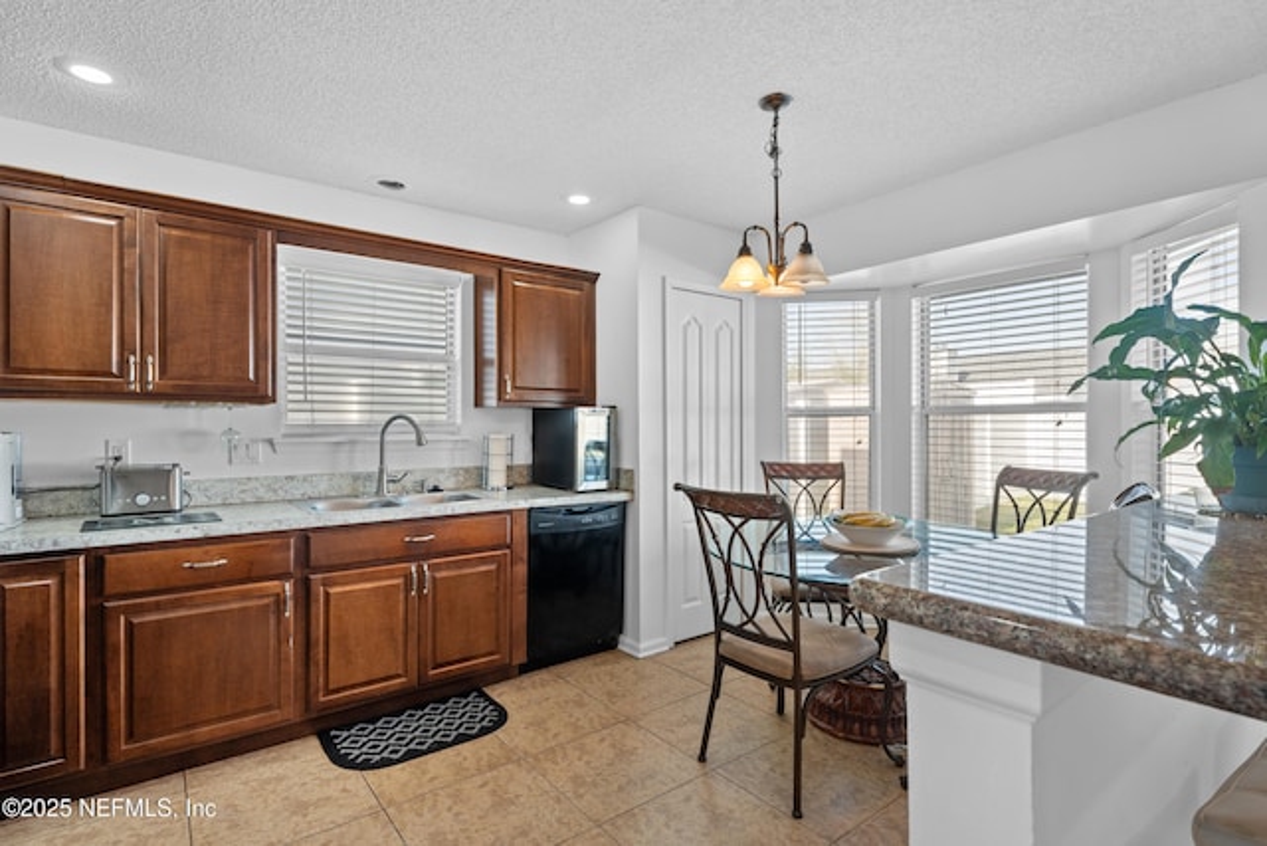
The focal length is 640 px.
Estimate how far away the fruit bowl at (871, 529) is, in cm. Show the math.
Opposite edges: (831, 526), (904, 526)
True span ≈ 27.6 cm
Span in the image = 904 - 831 = 73 px
Depth = focal length * true span / span in the image = 640 * 27.6 / 73 = 242.0 cm
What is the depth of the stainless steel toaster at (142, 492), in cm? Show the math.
Opposite edges: (99, 490), (183, 487)
True span ≈ 35.9 cm
Span in the image = sqrt((183 - 99)^2 + (490 - 487)^2) = 84 px
Depth = focal length * true span / span in the image = 640 * 35.9 / 84 = 273.5 cm
